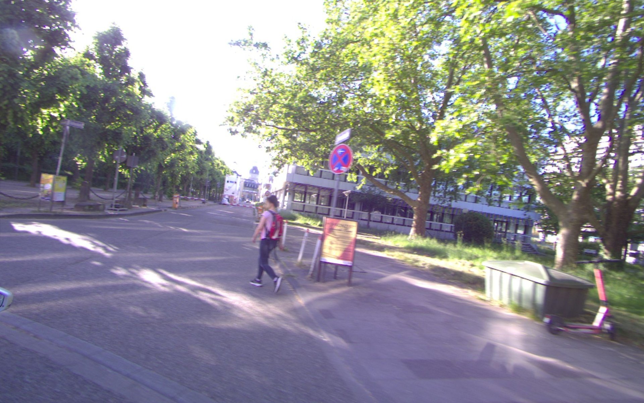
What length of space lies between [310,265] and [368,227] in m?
24.3

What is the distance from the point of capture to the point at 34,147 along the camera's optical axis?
24556 mm

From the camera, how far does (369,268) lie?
30.2ft

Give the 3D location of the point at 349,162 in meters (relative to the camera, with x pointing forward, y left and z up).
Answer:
(6.53, -0.52, 0.91)

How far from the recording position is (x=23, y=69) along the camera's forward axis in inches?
429

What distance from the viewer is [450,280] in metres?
9.01

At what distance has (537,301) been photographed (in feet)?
19.2

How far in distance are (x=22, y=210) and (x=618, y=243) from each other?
26529mm

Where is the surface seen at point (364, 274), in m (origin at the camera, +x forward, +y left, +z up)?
(8.26, -1.03, -1.53)

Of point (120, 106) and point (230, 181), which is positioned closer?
point (120, 106)

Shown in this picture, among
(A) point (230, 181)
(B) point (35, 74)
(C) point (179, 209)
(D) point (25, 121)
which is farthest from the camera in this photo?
(A) point (230, 181)

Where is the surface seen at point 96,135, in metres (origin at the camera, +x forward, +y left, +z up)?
(18.09, 12.41, 3.94)

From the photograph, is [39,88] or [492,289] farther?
[39,88]

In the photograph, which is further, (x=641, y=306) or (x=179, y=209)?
(x=179, y=209)

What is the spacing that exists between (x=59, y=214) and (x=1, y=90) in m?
4.07

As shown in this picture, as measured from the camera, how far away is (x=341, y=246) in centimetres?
661

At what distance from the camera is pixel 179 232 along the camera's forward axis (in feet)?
39.1

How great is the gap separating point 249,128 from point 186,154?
2716cm

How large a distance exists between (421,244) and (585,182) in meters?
8.12

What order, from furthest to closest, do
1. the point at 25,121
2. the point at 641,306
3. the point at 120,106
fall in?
the point at 120,106 → the point at 25,121 → the point at 641,306

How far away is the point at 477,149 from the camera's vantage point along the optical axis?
7.13m

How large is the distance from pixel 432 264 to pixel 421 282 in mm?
2729

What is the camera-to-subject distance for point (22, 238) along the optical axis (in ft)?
23.8
